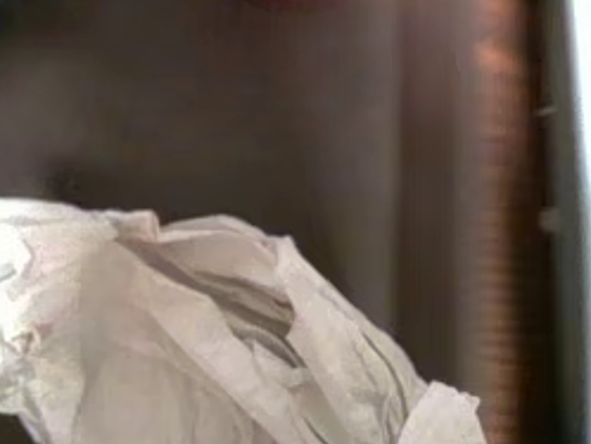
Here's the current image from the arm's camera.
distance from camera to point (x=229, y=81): 16.9 centimeters
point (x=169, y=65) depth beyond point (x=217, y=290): 3.4 centimeters
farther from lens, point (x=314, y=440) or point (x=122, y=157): point (x=122, y=157)
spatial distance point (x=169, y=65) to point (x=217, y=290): 5.6 centimeters
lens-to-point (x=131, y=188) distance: 15.6 centimeters
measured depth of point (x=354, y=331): 12.6 centimeters
